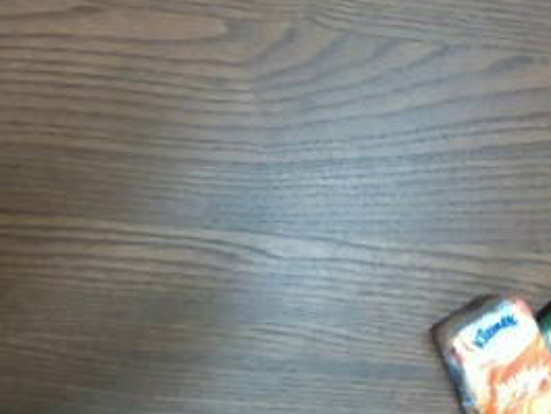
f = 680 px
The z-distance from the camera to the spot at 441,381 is sixteen inches.
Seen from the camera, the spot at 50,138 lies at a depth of fifteen inches.
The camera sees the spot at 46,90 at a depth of fifteen inches.
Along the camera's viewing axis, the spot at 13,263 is fifteen inches out.
